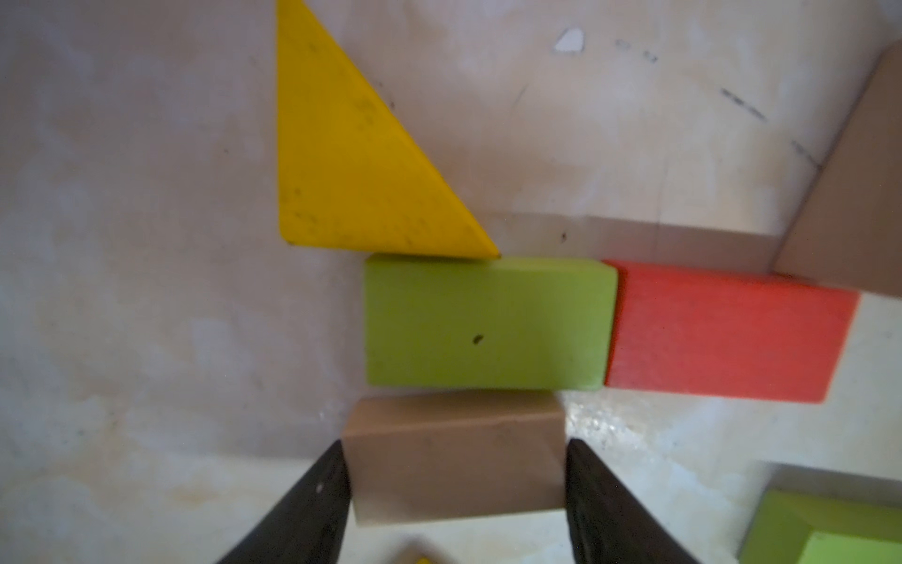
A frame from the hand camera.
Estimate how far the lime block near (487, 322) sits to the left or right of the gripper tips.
About 0.8 cm to the right.
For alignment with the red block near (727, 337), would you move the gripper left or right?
Pretty sure it's right.
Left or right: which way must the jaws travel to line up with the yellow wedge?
My answer: left.
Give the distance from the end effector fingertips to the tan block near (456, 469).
1.6 cm, roughly.
